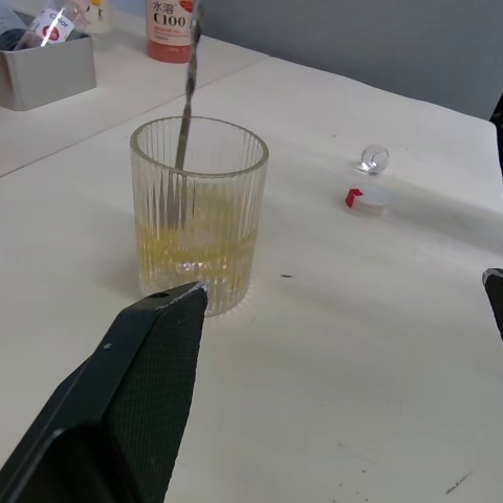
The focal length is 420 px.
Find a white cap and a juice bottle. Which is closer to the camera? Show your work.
White cap: at (366, 198), depth ≈ 38.1 cm
Juice bottle: at (163, 47), depth ≈ 57.0 cm
Compare the depths: 38.1 < 57.0
Closer to the camera: white cap
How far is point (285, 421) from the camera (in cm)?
20.2
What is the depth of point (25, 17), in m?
0.417
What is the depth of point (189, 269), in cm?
22.4
